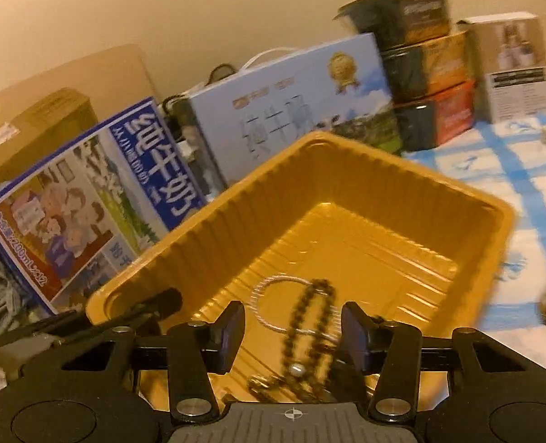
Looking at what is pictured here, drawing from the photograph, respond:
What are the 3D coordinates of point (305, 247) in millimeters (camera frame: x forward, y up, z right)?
(318, -25, 31)

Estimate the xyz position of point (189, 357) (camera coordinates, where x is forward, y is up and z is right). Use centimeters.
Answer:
(7.5, -3.3, -2.0)

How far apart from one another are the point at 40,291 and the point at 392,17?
0.555 meters

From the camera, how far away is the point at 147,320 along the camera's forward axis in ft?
0.647

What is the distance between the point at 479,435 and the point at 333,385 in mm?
168

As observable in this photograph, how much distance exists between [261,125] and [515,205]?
30.2cm

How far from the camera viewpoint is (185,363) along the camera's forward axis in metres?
0.073

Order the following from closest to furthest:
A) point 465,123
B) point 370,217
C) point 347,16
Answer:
point 370,217, point 347,16, point 465,123

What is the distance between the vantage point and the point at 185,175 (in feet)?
1.537

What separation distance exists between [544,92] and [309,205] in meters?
0.484

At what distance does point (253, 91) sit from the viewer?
367 millimetres

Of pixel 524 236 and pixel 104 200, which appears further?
pixel 104 200

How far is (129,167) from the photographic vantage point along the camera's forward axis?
15.30 inches

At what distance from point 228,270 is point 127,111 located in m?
0.254

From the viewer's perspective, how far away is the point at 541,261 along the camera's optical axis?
0.223 meters

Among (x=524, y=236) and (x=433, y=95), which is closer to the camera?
(x=524, y=236)

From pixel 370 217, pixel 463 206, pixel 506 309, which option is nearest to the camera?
pixel 506 309

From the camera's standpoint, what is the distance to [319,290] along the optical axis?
27.1 centimetres

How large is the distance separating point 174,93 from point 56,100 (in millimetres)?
659

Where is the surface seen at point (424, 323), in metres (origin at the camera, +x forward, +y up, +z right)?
(0.235, -0.079, 0.116)

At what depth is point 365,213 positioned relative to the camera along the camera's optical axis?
0.329m

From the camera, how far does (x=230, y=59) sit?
47.45 inches

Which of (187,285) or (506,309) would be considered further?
(187,285)
